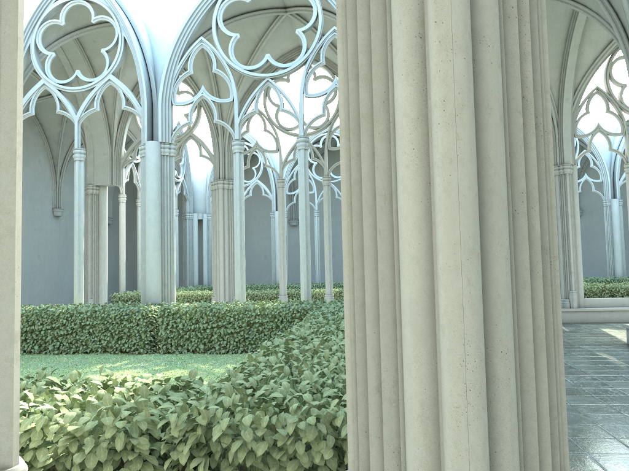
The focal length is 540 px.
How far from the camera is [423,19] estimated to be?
166cm

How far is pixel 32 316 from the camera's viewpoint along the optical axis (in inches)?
388

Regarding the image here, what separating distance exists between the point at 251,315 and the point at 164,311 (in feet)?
5.13

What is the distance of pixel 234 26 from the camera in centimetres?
1369

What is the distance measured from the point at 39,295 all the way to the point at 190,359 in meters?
13.5

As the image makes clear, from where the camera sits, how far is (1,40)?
204 cm

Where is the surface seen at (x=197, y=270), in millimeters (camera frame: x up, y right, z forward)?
(-1529, -5067, 23586)

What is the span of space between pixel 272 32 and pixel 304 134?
14.9 feet

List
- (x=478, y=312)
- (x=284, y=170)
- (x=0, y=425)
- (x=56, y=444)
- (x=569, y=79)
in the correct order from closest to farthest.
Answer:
(x=478, y=312), (x=0, y=425), (x=56, y=444), (x=569, y=79), (x=284, y=170)

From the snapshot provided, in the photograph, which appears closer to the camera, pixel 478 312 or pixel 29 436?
pixel 478 312

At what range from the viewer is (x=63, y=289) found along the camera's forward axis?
21.3 metres

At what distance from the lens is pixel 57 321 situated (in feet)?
32.6

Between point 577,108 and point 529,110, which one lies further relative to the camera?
point 577,108

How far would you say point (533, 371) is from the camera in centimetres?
166

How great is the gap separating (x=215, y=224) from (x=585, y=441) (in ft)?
39.6

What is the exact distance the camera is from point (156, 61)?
11.3m

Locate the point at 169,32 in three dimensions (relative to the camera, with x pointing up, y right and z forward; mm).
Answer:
(4412, -3134, 11802)

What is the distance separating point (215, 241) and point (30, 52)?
6.44 metres

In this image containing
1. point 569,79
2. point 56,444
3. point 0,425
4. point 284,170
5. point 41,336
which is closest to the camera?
point 0,425

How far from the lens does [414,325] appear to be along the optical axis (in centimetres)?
162

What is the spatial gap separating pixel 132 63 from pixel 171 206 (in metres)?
6.42

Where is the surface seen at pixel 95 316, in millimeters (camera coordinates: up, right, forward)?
(-1479, -4010, 9975)

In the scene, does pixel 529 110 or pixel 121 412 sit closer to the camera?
pixel 529 110
